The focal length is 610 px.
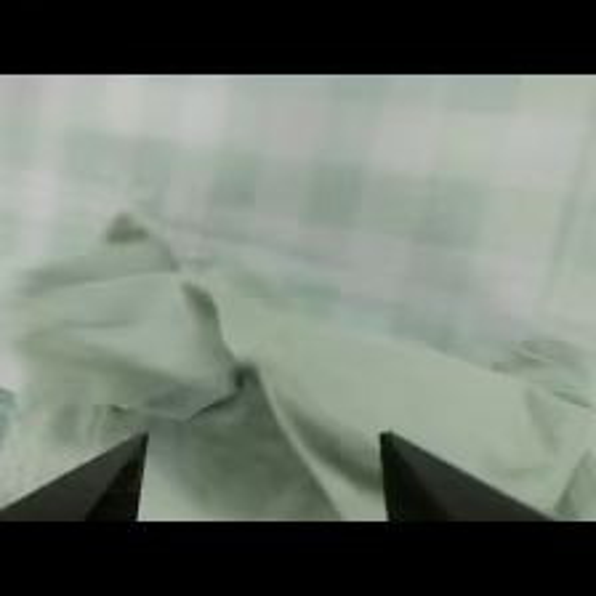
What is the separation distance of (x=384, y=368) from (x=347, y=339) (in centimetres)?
3.3

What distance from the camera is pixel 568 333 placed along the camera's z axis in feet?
1.091

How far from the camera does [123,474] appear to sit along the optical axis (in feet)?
0.553

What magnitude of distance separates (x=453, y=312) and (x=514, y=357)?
0.140 feet

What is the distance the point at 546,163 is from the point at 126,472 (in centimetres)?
29.6

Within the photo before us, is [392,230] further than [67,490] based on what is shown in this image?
Yes

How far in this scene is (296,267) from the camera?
41.8cm

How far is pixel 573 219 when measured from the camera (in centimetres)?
33.6

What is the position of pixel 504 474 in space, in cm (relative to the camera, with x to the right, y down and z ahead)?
(13.8, 8.1, 34.4)

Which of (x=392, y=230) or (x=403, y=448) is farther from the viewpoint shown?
(x=392, y=230)

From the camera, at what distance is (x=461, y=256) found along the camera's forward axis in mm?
364

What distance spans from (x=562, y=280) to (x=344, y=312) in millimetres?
130

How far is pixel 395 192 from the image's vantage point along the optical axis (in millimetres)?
386

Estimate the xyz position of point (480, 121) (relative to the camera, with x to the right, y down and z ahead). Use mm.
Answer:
(131, -125, 363)

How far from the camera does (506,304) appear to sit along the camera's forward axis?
0.348 m

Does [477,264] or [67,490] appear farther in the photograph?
[477,264]

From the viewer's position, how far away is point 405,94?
0.385 metres

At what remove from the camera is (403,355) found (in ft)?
1.237

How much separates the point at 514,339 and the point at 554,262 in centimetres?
4.8

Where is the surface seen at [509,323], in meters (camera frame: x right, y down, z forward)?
(0.143, -0.005, 0.348)

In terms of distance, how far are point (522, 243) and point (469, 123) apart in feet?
0.263
